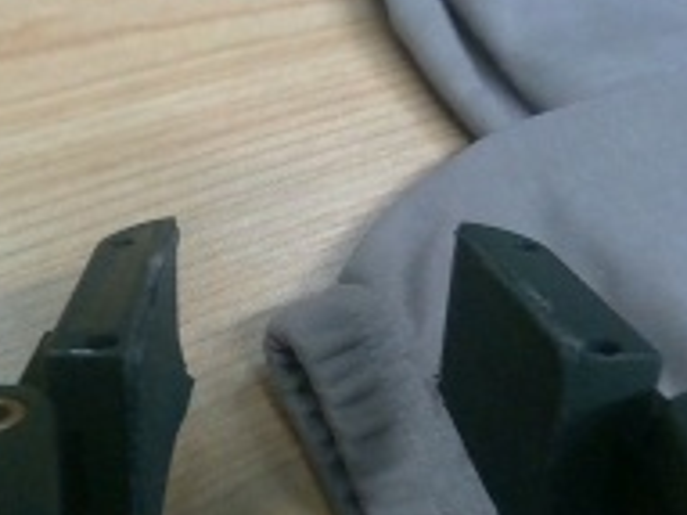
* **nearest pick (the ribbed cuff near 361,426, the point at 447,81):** The ribbed cuff near 361,426.
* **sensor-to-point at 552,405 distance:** 7.5 centimetres.
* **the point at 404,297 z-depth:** 11.9 centimetres.
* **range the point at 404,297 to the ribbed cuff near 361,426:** 2.3 centimetres.
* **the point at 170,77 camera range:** 14.9 centimetres.
